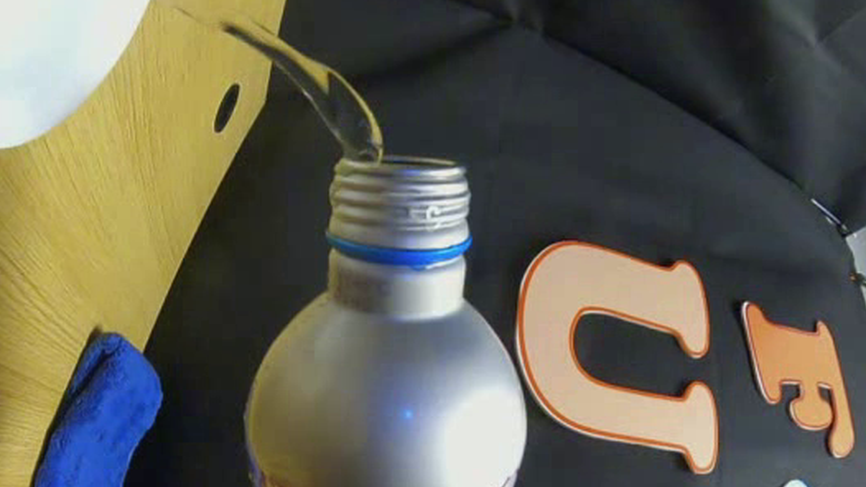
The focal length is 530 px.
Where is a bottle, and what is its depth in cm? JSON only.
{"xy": [386, 422], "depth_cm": 8.7}
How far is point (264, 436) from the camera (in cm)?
9.6
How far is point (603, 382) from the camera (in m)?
0.488
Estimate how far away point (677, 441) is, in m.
0.471
